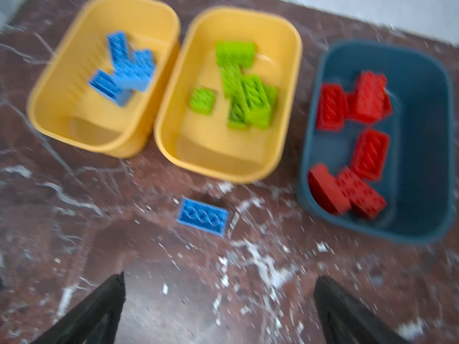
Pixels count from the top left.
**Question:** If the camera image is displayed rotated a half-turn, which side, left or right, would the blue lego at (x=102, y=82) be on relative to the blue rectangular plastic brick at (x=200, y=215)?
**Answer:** right

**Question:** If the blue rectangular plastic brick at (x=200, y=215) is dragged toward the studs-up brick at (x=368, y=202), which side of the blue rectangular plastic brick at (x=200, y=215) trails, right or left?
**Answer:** left

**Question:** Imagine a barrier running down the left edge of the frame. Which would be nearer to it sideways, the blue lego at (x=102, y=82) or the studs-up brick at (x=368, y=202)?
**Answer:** the blue lego

